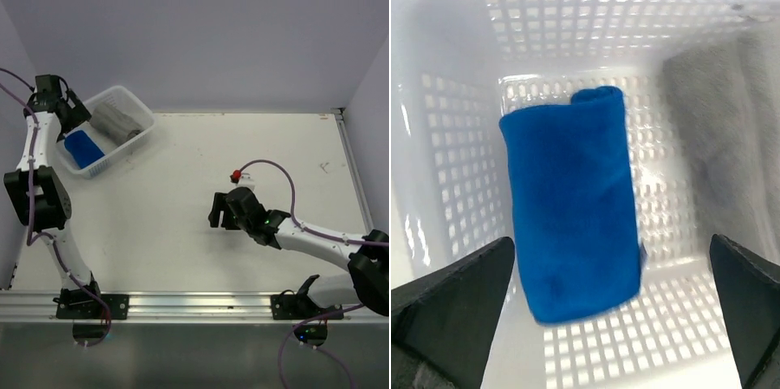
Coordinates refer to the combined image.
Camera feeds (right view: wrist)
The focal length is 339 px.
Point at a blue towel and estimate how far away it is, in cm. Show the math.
Location: (574, 203)
Endpoints: (560, 104), (589, 318)
Span in the image = √((589 − 560)² + (318 − 104)²) = 216 px
Real span ≈ 15.1 cm
Depth = focal length × real span ÷ span in the image = 339 × 15.1 ÷ 216 = 23.7 cm
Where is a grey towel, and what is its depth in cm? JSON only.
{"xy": [756, 146], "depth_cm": 24.4}
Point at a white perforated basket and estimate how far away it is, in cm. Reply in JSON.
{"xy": [608, 25], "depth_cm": 22.6}
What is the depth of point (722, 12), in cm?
22.5
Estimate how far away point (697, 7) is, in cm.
21.8
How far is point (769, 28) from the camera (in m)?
0.22
